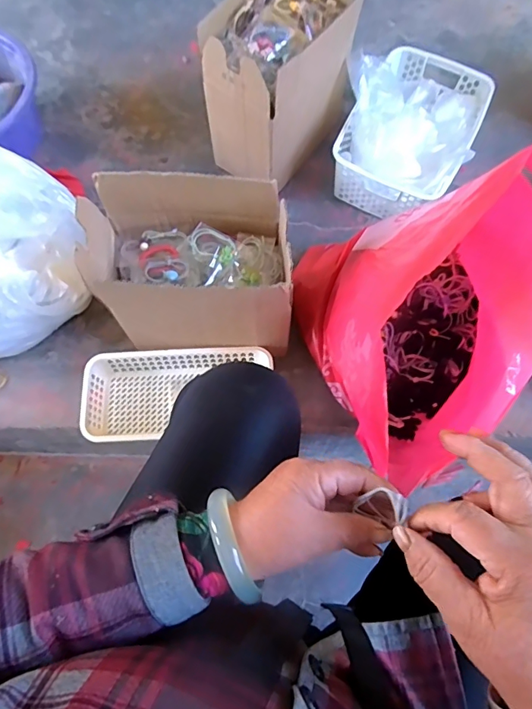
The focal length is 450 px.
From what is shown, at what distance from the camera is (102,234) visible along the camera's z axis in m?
0.602

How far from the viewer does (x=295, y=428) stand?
18.01 inches

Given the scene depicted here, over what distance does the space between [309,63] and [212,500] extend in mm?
633

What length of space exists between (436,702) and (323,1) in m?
0.898

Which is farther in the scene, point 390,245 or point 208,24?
point 208,24

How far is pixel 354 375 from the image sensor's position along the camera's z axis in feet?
1.613

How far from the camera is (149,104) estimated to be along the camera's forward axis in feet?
3.018

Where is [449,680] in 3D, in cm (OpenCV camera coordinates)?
(15.2, 27.1, 34.7)

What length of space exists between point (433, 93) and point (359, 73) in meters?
0.185

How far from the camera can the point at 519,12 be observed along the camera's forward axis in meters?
1.047

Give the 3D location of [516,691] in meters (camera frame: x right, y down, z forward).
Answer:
(0.122, 0.164, 0.202)

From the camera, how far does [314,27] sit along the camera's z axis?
701 mm

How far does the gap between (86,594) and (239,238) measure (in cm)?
45.8

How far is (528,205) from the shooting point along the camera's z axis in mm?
538

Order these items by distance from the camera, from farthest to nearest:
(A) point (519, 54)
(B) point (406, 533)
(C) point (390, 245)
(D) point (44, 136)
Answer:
(A) point (519, 54) > (D) point (44, 136) > (C) point (390, 245) > (B) point (406, 533)

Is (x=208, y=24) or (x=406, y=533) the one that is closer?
(x=406, y=533)

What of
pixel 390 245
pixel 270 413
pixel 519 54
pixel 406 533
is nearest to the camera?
pixel 406 533

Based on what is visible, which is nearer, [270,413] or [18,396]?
[270,413]

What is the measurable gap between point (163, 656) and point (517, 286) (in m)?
0.503

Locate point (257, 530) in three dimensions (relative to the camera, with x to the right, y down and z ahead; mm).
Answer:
(-5, 109, 271)

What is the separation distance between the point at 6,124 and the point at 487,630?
894 millimetres

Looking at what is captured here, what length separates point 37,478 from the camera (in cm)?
83.3

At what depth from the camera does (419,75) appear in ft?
2.839
